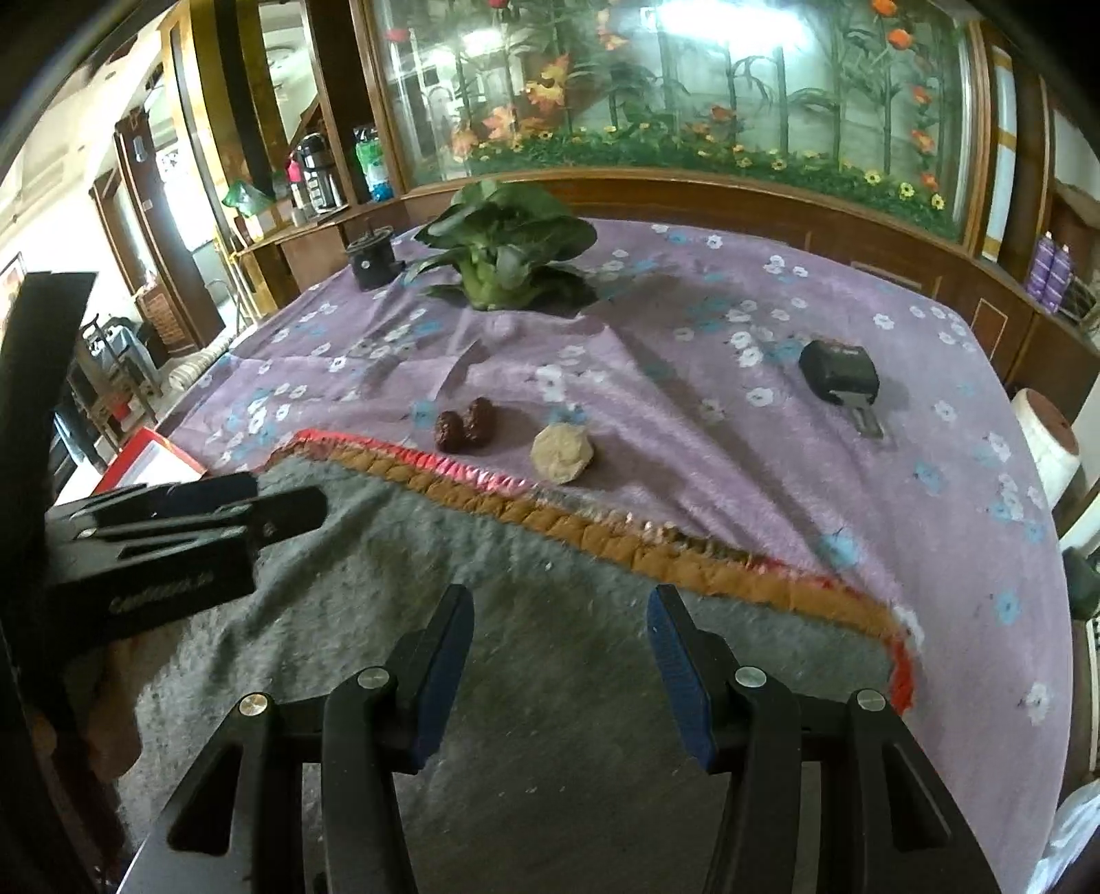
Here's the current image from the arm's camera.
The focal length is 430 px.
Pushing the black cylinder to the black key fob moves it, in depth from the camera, closer
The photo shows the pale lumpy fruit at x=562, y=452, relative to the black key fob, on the left.
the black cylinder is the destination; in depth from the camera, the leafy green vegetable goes farther
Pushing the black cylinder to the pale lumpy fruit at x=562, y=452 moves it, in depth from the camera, closer
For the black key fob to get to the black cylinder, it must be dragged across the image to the left.
